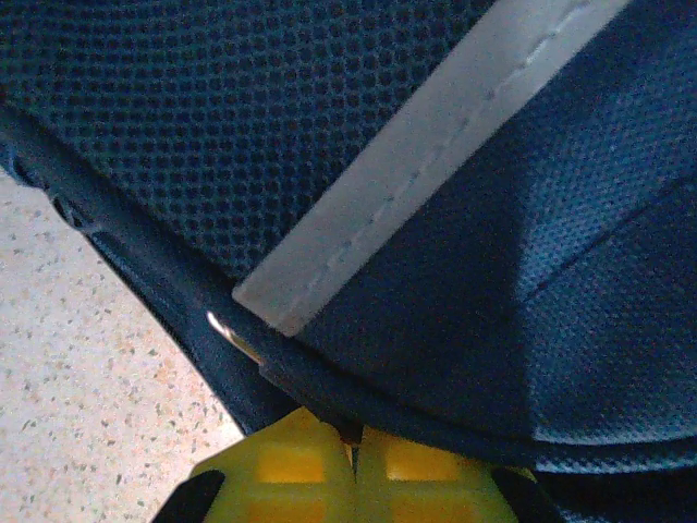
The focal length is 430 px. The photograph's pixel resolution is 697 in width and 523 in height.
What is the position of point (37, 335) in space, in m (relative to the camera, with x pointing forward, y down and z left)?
(0.169, 0.028, 0.125)

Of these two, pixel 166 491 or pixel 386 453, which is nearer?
pixel 386 453

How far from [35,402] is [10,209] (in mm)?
79

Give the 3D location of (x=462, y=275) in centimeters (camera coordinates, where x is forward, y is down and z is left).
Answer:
(7.5, 0.2, -2.0)

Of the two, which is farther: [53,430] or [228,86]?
[53,430]

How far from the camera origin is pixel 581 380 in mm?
81

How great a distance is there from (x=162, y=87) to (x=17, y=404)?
177 mm

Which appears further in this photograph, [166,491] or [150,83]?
[166,491]

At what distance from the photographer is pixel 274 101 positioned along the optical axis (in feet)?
0.211

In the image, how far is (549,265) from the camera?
0.078 m

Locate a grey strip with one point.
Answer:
(425, 163)

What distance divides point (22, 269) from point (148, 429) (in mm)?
83

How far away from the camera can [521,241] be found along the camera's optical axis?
0.243 feet

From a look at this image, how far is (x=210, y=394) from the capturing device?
0.493ft

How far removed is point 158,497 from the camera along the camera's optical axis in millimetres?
159

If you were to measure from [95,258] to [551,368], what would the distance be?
0.516 ft

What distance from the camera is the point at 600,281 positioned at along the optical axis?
0.081 m

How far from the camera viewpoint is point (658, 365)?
0.263 ft
